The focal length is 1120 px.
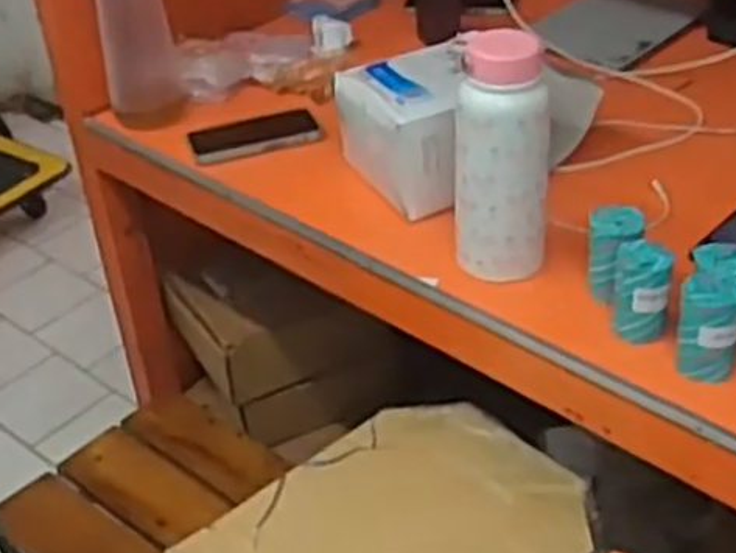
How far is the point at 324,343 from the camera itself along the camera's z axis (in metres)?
1.576

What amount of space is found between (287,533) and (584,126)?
55.0 centimetres

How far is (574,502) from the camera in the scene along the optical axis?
1062 millimetres

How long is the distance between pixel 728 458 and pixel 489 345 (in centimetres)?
26.1

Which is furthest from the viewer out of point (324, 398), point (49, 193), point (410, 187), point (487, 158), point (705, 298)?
point (49, 193)

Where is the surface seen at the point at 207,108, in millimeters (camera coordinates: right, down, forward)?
(-205, -215, 1418)

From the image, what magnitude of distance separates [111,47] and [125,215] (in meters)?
0.272

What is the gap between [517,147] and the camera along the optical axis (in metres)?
1.013

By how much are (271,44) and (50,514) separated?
26.69 inches

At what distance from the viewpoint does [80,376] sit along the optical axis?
222.3 centimetres

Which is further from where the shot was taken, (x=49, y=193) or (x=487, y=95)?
(x=49, y=193)

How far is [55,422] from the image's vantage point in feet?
7.036

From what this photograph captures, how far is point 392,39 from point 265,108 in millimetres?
236

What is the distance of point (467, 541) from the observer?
1.050 meters

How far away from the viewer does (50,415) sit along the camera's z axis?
84.97 inches

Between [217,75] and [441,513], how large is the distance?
2.175ft

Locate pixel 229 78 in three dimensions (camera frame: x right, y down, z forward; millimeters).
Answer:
(-180, -258, 1444)

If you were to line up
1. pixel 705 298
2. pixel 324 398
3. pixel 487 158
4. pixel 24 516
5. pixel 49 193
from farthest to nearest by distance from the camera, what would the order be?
pixel 49 193, pixel 324 398, pixel 24 516, pixel 487 158, pixel 705 298

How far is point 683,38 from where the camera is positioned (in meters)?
1.502

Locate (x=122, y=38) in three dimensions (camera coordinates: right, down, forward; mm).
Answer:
(-302, -292, 1359)

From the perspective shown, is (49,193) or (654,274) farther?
(49,193)

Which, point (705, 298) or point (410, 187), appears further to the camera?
point (410, 187)

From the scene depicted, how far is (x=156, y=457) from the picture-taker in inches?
55.44
